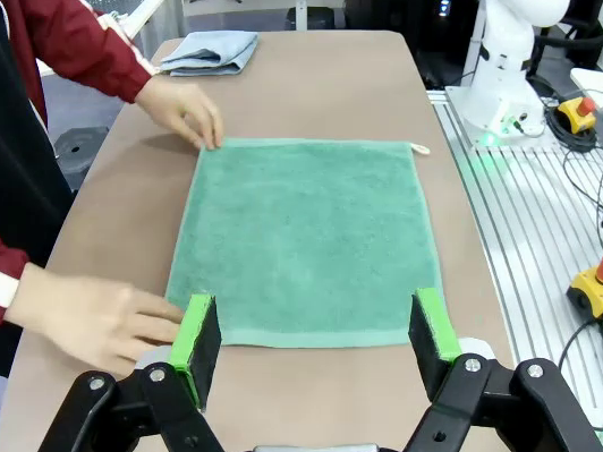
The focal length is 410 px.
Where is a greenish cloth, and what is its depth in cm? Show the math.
Pixel: (307, 233)
Edges: (177, 243), (433, 243)
Span in the image = 433 - 177 = 256 px
Actual span ~ 33.1 cm
Distance = focal length * actual span / span in the image = 410 * 33.1 / 256 = 53.0 cm
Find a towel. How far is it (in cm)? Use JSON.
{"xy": [206, 52], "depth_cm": 81.3}
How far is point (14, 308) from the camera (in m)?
0.311
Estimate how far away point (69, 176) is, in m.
1.313
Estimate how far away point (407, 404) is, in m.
0.375
